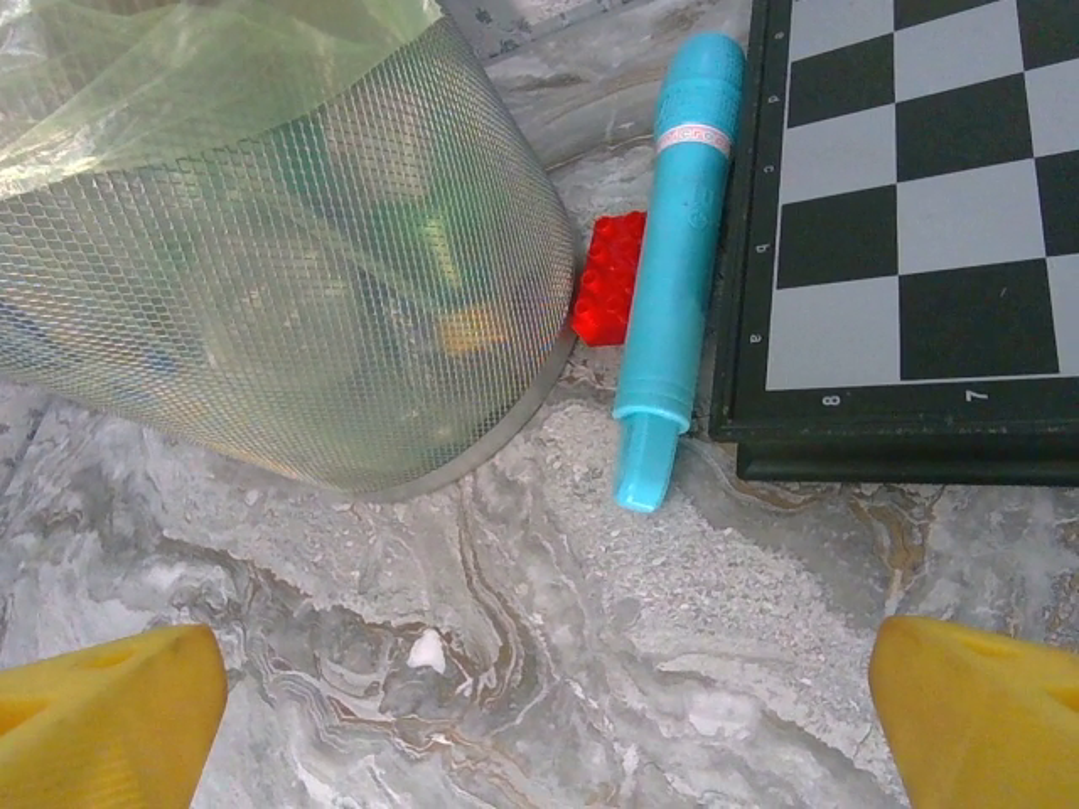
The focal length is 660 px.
Q1. Tell me how far into the scene the red block sits, measured from the camera. In mm, please.
A1. 311 millimetres

Q2. Could a parallel gripper set to 10 millimetres close around the teal tube? True or false?
A2. false

Q3. Which sits in front relative to the camera, the bin or the teal tube?
A3. the bin

Q4. Depth to the checkerboard, please. In mm, please.
A4. 224 millimetres

